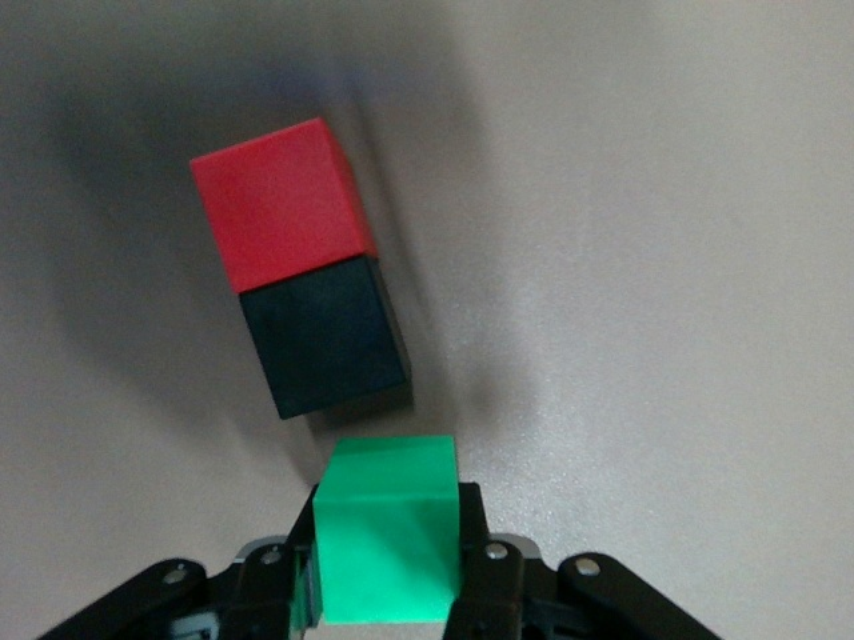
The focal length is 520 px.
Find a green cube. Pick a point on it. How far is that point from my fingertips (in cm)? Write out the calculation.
Where the fingertips would meet: pixel (396, 509), depth ≈ 16.4 cm
Green cube: pixel (387, 499), depth ≈ 11.8 cm
Ahead = object depth - fingertip depth = 11.8 - 16.4 = -4.6 cm
Right of the fingertips ≈ 0.1 cm
Down from the fingertips ≈ -1.9 cm
Distance = √(ahead² + right² + down²) = √((-4.6)² + 0.1² + (-1.9)²) = 5.0 cm
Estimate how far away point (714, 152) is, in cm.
16.3
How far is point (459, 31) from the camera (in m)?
0.158
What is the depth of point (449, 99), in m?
0.160
